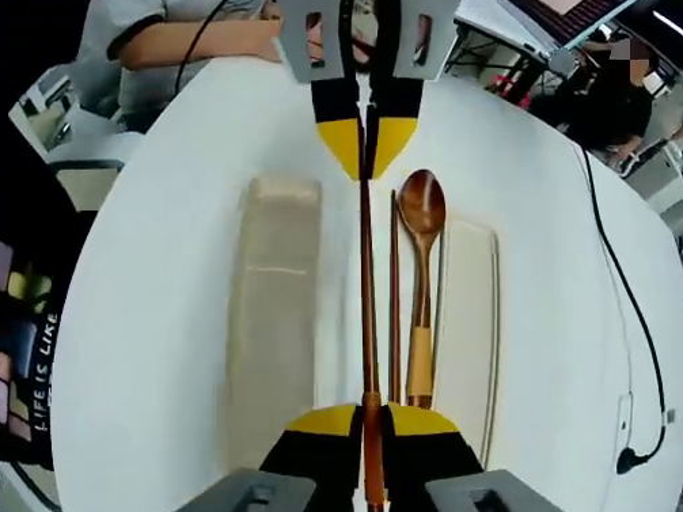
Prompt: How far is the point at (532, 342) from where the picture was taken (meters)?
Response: 0.193 meters

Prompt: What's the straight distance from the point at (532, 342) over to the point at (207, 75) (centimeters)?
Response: 44.5 centimeters

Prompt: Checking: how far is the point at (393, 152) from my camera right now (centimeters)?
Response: 14.5 centimeters

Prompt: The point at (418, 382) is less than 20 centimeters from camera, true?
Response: yes

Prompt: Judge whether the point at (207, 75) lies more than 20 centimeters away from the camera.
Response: yes

